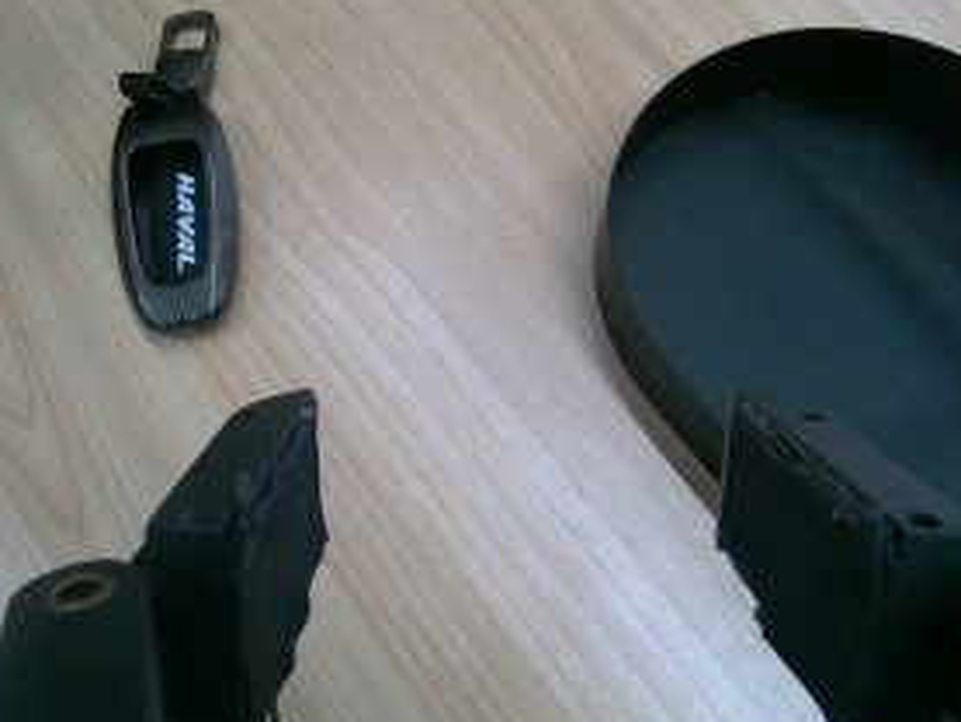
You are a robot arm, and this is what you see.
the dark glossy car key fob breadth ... 3.9 centimeters
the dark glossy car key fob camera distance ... 25.1 centimeters
